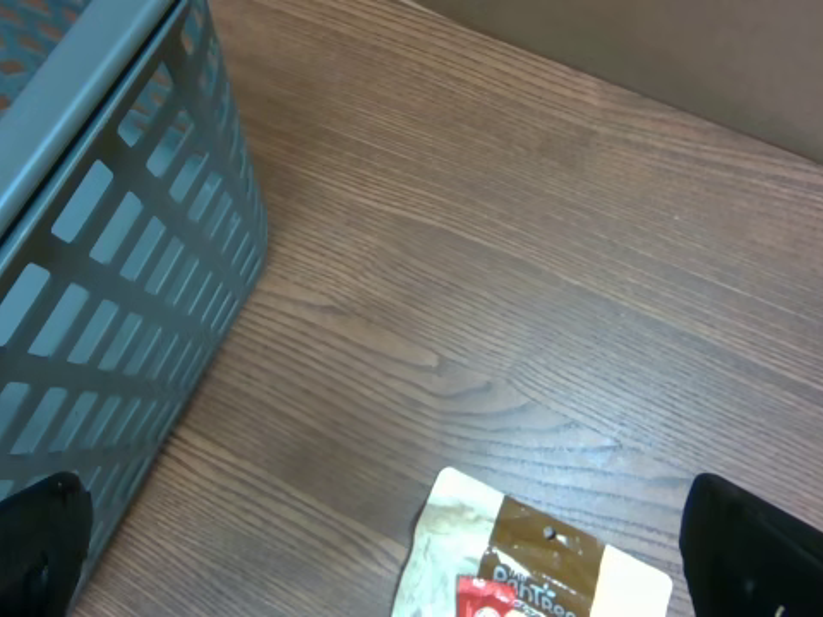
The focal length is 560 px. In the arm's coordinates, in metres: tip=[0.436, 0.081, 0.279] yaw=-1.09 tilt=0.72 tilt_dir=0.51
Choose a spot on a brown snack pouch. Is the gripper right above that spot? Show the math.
Brown snack pouch: at (486, 539)
Going straight down, the gripper lands at: (385, 473)
Error right in the picture ≈ 0.062 m
Error up in the picture ≈ -0.038 m
Picture right, in the arm's axes = (cos(yaw), sin(yaw)) = (cos(-1.09), sin(-1.09)) = (0.462, -0.887)
Picture up, in the arm's axes = (-sin(yaw), cos(yaw)) = (0.887, 0.462)
Move = error right · picture right + error up · picture up = 0.062 · (0.462, -0.887) + (-0.038) · (0.887, 0.462) = (-0.005, -0.073) m
Goal = tip + move = (0.436, 0.081) + (-0.005, -0.073) = (0.431, 0.008) m
Distance to move = √((-0.005)² + (-0.073)²) = 0.073 m
Lined up (within 0.02 m)? 0.073 ≥ 0.02, so no
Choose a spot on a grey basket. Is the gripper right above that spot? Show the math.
Grey basket: at (40, 309)
Going straight down, the gripper lands at: (385, 473)
Error right in the picture ≈ -0.113 m
Error up in the picture ≈ 0.054 m
Picture right, in the arm's axes = (cos(yaw), sin(yaw)) = (cos(-1.09), sin(-1.09)) = (0.462, -0.887)
Picture up, in the arm's axes = (-sin(yaw), cos(yaw)) = (0.887, 0.462)
Move = error right · picture right + error up · picture up = -0.113 · (0.462, -0.887) + 0.054 · (0.887, 0.462) = (-0.004, 0.125) m
Goal = tip + move = (0.436, 0.081) + (-0.004, 0.125) = (0.432, 0.206) m
Distance to move = √((-0.004)² + 0.125²) = 0.125 m
Lined up (within 0.02 m)? 0.125 ≥ 0.02, so no
